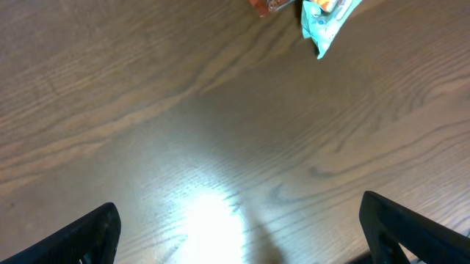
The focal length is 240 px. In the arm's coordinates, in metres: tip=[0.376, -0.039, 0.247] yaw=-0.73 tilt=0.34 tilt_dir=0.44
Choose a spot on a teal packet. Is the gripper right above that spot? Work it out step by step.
Teal packet: at (322, 23)
Spot straight below the gripper: (209, 133)
Offset right in the image ≈ 0.141 m
Offset up in the image ≈ 0.148 m
Image right, in the arm's axes = (cos(yaw), sin(yaw)) = (cos(-0.73), sin(-0.73)) = (0.745, -0.667)
Image up, in the arm's axes = (-sin(yaw), cos(yaw)) = (0.667, 0.745)
Move = offset right × image right + offset up × image up = 0.141 × (0.745, -0.667) + 0.148 × (0.667, 0.745) = (0.204, 0.016) m
Target = tip + move = (0.376, -0.039) + (0.204, 0.016) = (0.580, -0.023) m
Length of the move = √(0.204² + 0.016²) = 0.205 m
Lined up (within 0.02 m)? 0.205 ≥ 0.02, so no
